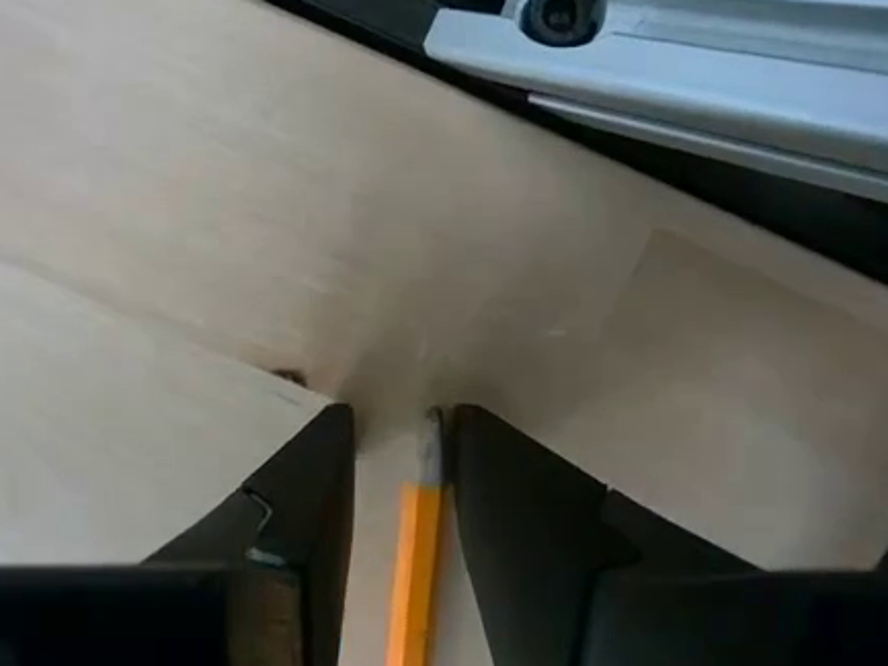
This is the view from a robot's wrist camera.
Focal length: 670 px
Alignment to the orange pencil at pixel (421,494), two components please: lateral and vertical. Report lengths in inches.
Right 0.0 inches, down 0.3 inches.
